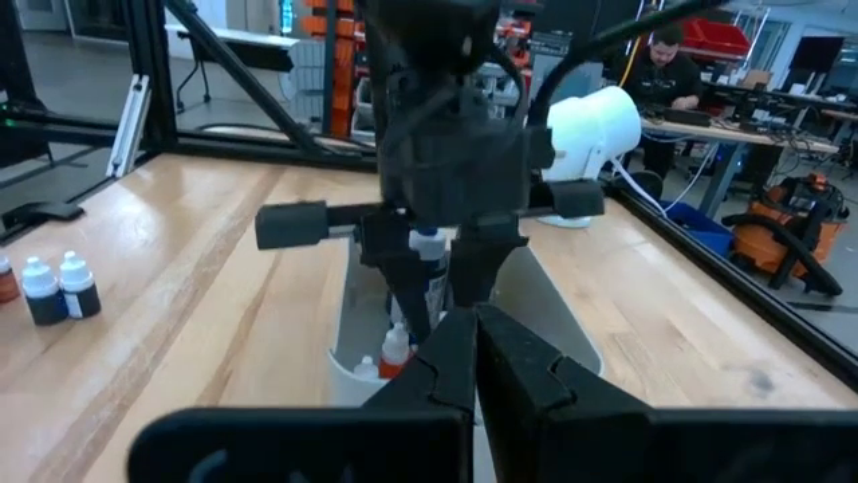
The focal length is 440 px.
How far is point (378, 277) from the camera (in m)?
0.375
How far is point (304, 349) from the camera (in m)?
0.318
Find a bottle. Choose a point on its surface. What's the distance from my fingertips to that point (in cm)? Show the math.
Where the fingertips would meet: at (473, 317), depth ~ 10.9 cm
Bottle: at (75, 275), depth ~ 30.1 cm
Ahead = object depth - fingertip depth = 30.1 - 10.9 = 19.2 cm
Right of the fingertips ~ -25.9 cm
Down from the fingertips ~ 0.4 cm
Distance = sqrt(ahead**2 + right**2 + down**2) = sqrt(19.2**2 + (-25.9)**2 + 0.4**2) = 32.2 cm
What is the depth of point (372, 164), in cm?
68.2
